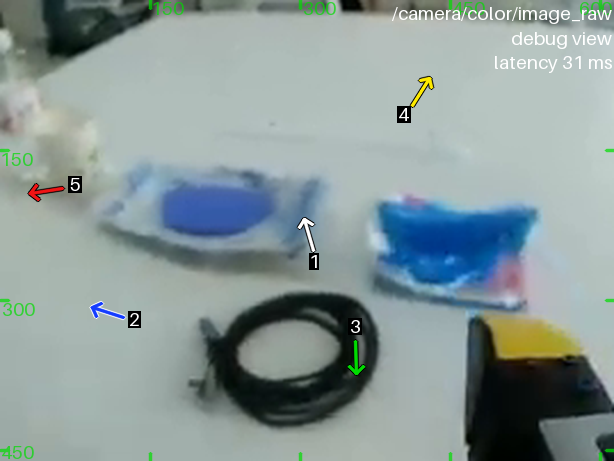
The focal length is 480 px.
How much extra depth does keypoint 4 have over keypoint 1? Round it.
about 12 in
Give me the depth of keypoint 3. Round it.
about 12 in
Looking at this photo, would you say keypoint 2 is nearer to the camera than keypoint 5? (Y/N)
Y
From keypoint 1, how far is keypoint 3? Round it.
about 6 in
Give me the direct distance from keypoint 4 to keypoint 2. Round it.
about 23 in
